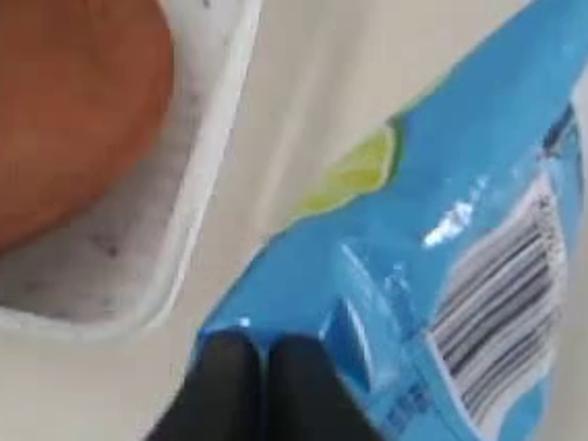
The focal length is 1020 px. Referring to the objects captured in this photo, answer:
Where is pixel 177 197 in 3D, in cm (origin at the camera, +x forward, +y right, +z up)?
(31.8, -3.7, 0.7)

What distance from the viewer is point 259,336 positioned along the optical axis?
0.116 m

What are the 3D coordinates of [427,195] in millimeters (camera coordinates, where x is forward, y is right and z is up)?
(128, 17, 3)

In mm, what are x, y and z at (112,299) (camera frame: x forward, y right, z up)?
(313, -56, -24)

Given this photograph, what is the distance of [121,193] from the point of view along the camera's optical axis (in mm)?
319

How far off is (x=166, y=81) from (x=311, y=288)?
0.605ft

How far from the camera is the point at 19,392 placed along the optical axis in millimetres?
307

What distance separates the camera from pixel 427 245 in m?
0.127

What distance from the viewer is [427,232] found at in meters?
0.127

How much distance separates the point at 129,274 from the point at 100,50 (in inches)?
2.72

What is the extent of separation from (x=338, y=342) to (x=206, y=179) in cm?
19.9

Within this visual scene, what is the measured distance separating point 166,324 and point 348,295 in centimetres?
19.9

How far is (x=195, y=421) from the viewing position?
0.309 feet

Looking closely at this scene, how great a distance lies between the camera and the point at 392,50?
0.338 meters

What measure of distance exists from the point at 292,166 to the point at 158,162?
0.142 feet

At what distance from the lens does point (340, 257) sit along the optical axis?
12.2 centimetres

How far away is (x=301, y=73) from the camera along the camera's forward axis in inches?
13.22

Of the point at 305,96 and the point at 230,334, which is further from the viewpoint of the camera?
the point at 305,96

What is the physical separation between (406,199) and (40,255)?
208 millimetres
